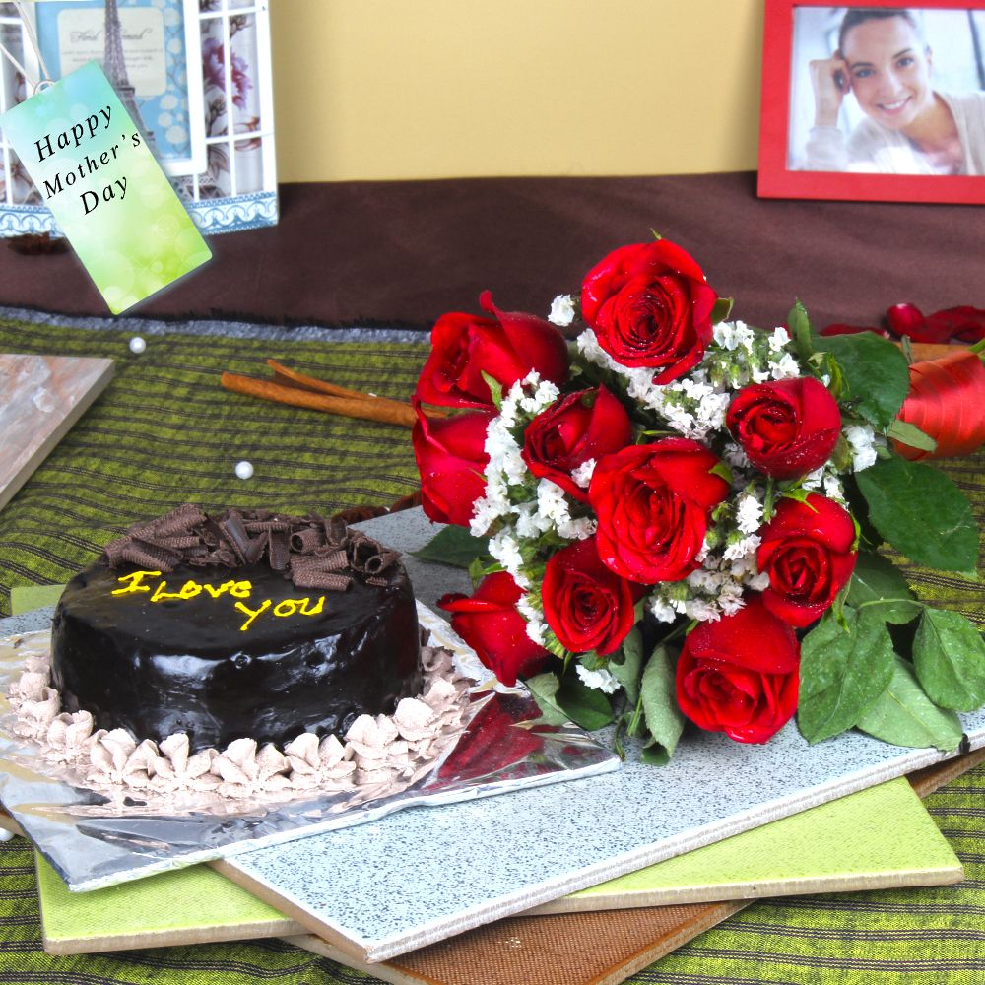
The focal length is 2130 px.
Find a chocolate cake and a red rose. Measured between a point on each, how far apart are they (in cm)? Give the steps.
Chocolate cake: pixel (237, 629), depth: about 92.4 cm
Red rose: pixel (489, 356), depth: about 94.0 cm
Difference in the image plane: about 16.2 cm
Depth difference = 94.0 - 92.4 = 1.6 cm
Distance = sqrt(difference in the image plane^2 + depth difference^2) = sqrt(16.2^2 + 1.6^2) = 16.3 cm
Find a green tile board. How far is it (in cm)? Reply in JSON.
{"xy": [692, 875], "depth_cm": 87.2}
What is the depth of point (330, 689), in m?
0.932
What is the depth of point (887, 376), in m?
0.922
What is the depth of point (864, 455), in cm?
91.2
